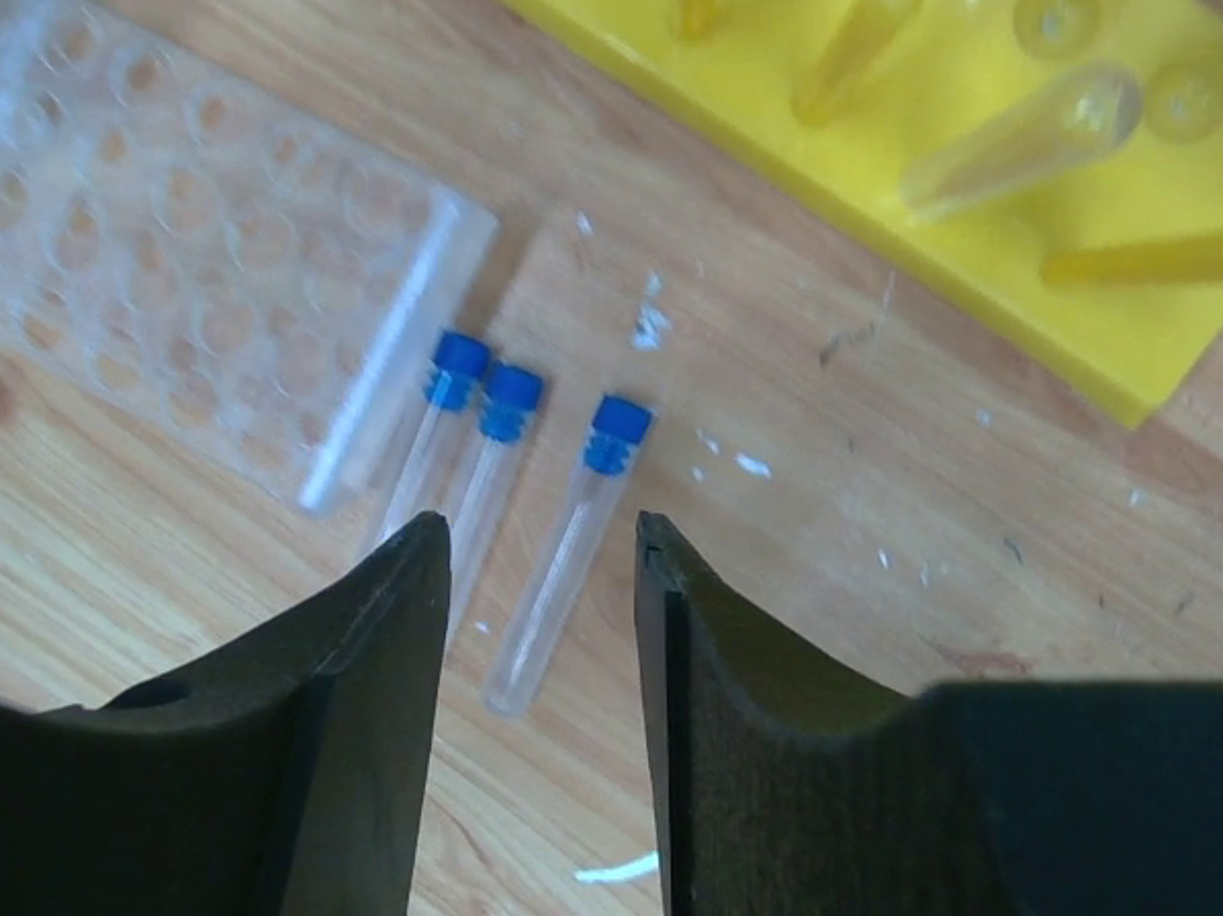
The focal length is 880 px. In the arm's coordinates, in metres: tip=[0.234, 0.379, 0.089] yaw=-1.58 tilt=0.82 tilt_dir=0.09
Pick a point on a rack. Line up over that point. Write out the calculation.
Rack: pixel (125, 223)
Where the gripper would land: (582, 486)
Error right in the picture ≈ -0.115 m
Error up in the picture ≈ 0.064 m
Picture right, in the arm's axes = (cos(yaw), sin(yaw)) = (cos(-1.58), sin(-1.58)) = (-0.009, -1.000)
Picture up, in the arm's axes = (-sin(yaw), cos(yaw)) = (1.000, -0.009)
Move = error right * picture right + error up * picture up = -0.115 * (-0.009, -1.000) + 0.064 * (1.000, -0.009) = (0.065, 0.114) m
New position = tip + move = (0.234, 0.379) + (0.065, 0.114) = (0.299, 0.493) m
Length of the move = sqrt(0.065^2 + 0.114^2) = 0.131 m
Lined up before the move (within 0.02 m)? 0.131 >= 0.02, so no
